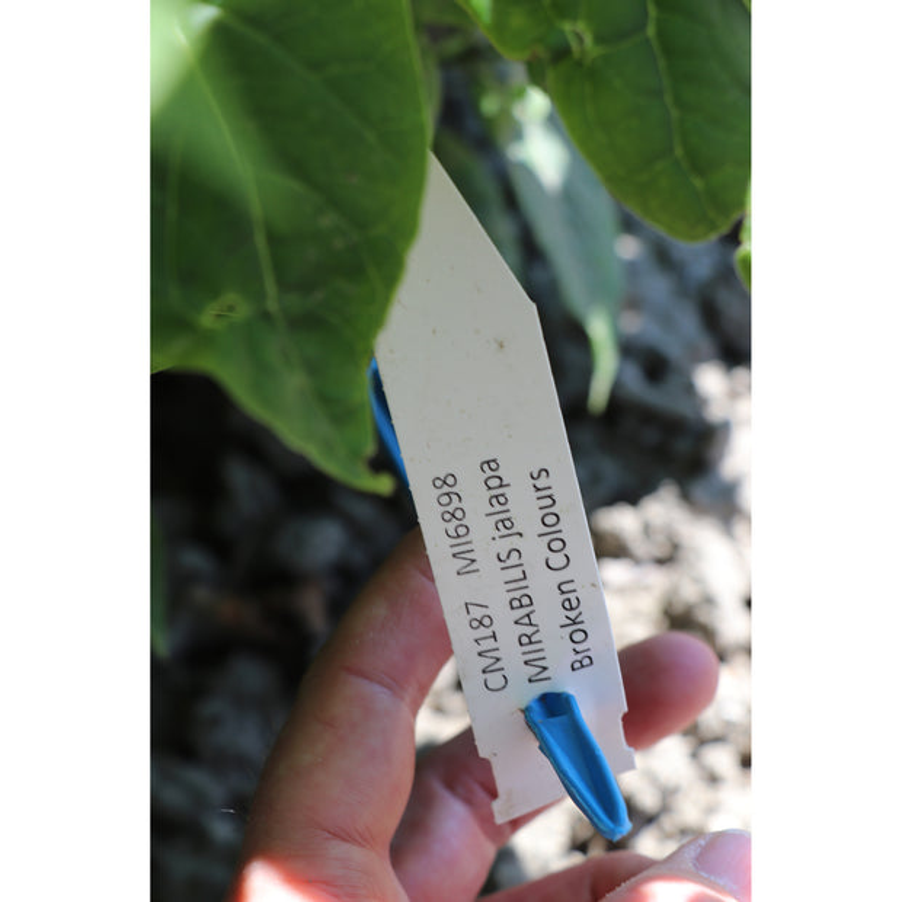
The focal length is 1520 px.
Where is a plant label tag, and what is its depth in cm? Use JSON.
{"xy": [498, 496], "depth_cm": 22.2}
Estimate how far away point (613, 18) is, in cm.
22.0
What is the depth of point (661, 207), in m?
0.231
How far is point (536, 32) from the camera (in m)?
0.214
